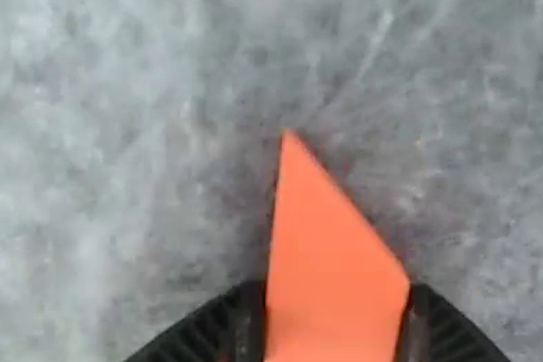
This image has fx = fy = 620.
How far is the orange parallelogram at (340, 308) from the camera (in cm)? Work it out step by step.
Physical size: about 2.5 cm
Endpoints: (266, 301), (402, 315)
Apparent size = sqrt((402 - 266)^2 + (315 - 301)^2) = 137 px
Depth = focal length * physical size / apparent size = 620 * 2.5 / 137 = 11.3 cm
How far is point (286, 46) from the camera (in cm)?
10.5
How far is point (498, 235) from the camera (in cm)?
11.8
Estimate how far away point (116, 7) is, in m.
0.10
